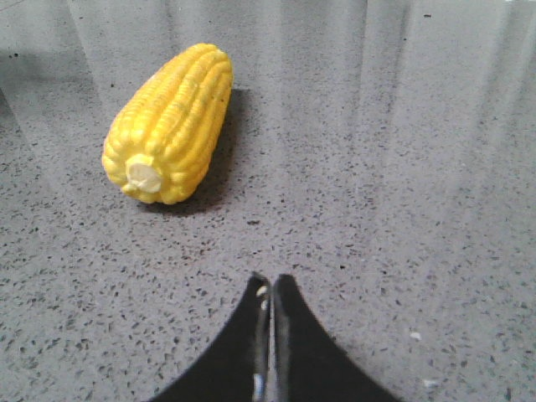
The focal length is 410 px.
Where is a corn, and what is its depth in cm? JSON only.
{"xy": [161, 141], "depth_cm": 18.7}
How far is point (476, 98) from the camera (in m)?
0.316
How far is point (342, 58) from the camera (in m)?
0.394
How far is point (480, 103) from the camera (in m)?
0.308
